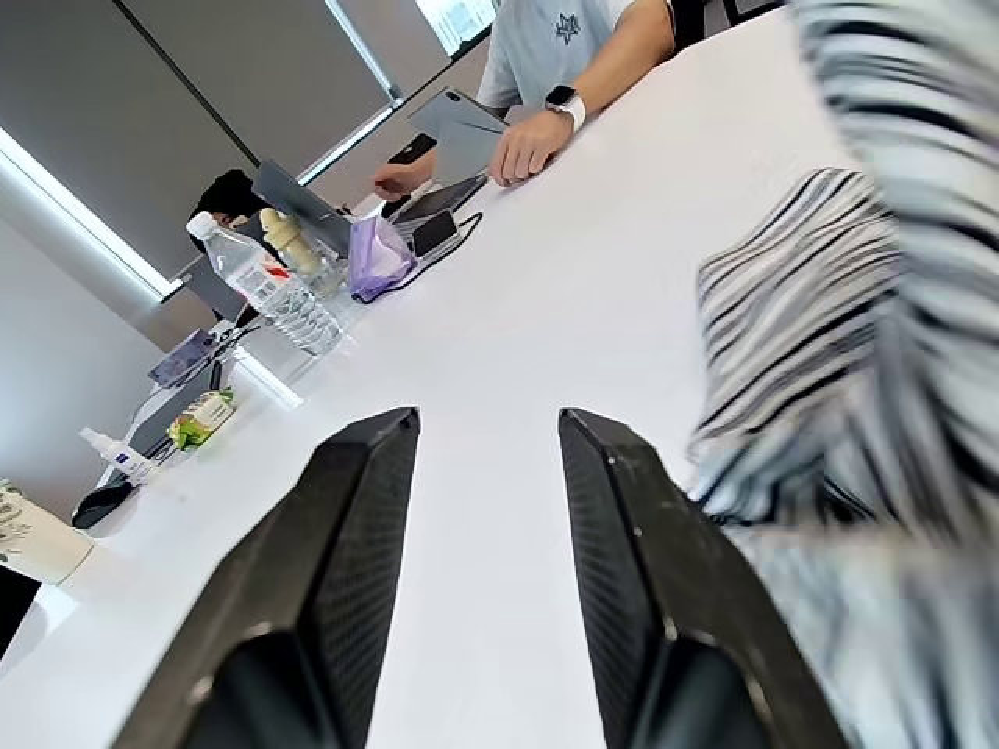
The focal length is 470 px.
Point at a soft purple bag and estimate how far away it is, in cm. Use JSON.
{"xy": [376, 258], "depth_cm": 72.0}
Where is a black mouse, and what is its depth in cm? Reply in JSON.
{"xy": [102, 503], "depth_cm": 72.0}
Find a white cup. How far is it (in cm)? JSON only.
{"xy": [31, 536], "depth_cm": 57.2}
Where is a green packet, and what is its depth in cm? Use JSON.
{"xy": [200, 418], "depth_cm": 69.8}
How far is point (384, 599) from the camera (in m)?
0.07
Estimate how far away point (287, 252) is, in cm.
84.5
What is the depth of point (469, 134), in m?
0.91
